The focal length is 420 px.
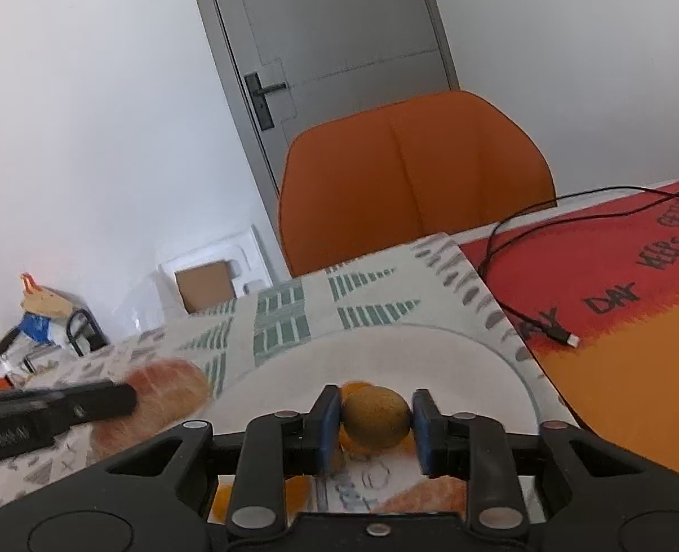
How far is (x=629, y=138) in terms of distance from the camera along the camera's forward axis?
680 millimetres

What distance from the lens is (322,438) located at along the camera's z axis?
96 mm

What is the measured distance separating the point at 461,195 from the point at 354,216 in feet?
0.640

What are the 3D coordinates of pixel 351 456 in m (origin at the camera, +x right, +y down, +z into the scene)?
(0.006, 0.105, 0.230)

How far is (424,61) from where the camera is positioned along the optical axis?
1.491 meters

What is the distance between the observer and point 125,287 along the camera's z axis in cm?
174.4

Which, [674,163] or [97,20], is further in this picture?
[97,20]

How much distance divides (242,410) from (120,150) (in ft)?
5.404

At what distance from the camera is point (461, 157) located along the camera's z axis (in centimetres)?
70.5

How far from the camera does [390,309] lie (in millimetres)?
372

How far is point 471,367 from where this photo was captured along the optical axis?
0.225m

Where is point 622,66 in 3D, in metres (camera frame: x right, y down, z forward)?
(0.537, -0.422, 0.609)

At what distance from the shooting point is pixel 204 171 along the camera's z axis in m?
1.603

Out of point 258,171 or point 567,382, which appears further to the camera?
point 258,171

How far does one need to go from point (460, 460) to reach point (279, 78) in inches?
64.09

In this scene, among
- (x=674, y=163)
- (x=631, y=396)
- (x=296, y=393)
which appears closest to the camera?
(x=631, y=396)

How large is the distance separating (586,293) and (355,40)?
4.838ft

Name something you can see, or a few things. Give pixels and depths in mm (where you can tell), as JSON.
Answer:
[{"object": "black cable", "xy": [535, 323]}, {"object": "brown-green kiwi", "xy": [376, 422], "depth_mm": 117}, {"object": "plate", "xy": [479, 368], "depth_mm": 221}]
